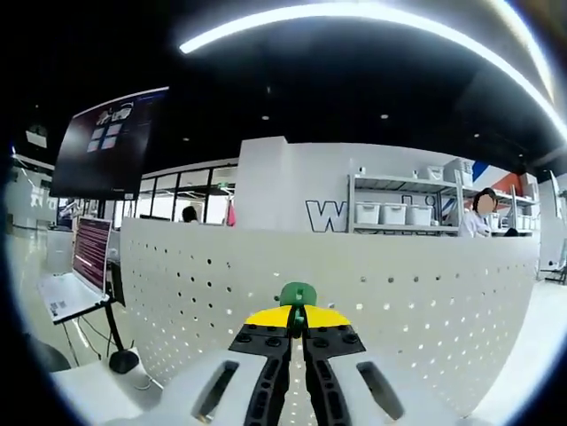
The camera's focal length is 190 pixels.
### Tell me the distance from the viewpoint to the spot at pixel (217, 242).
Approx. 0.6 ft.

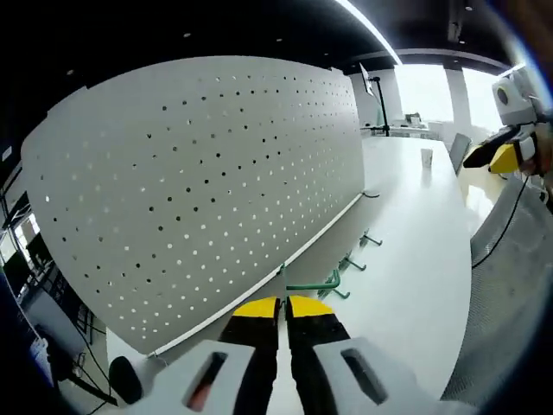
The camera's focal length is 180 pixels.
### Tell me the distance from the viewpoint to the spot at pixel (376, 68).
Approx. 12.1 ft.

